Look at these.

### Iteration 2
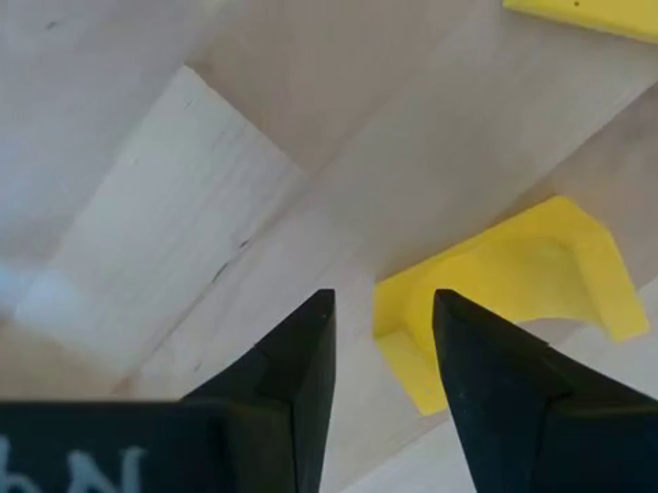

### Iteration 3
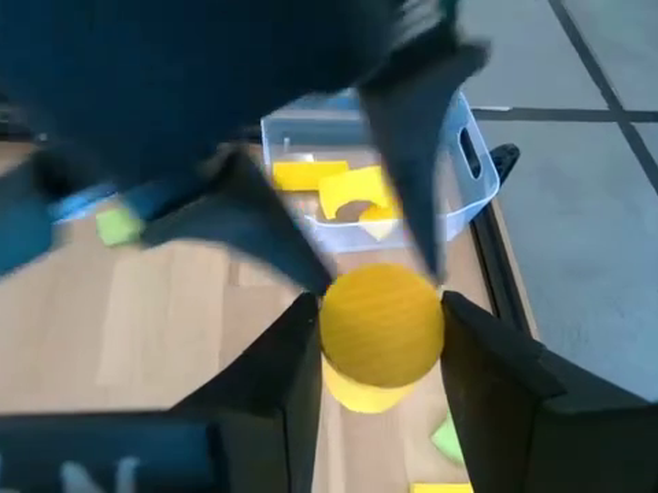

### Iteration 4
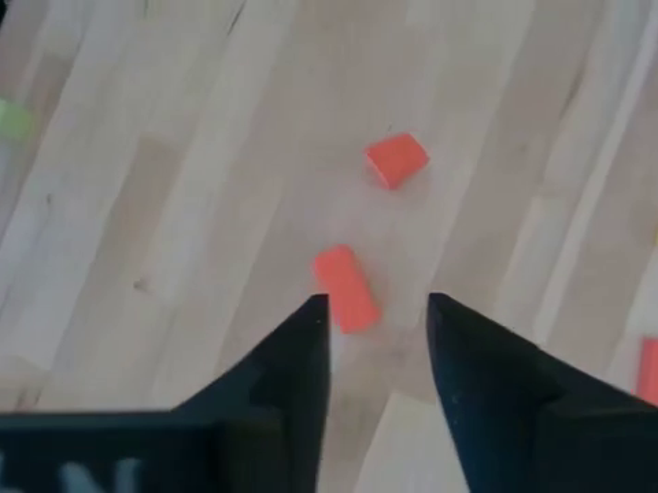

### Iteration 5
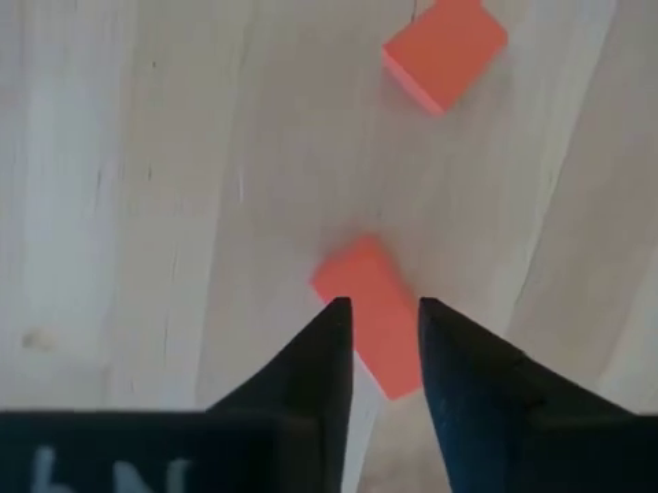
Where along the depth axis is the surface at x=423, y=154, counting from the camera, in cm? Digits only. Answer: 18.9
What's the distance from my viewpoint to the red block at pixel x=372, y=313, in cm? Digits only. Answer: 17.7
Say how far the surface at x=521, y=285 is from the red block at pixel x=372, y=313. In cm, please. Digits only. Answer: 7.3
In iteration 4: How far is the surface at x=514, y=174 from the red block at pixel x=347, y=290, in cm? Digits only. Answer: 16.0
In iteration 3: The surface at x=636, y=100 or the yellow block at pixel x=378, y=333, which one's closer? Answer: yellow block at pixel x=378, y=333
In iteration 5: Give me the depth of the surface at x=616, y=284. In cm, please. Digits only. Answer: 19.3
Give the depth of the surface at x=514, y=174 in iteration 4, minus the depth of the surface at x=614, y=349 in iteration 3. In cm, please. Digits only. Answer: -91.1
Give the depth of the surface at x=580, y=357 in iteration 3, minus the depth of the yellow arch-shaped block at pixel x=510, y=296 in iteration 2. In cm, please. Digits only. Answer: 110.0
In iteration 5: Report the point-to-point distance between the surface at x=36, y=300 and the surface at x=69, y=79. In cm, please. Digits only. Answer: 11.0
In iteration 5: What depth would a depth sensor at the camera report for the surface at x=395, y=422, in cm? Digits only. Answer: 22.1
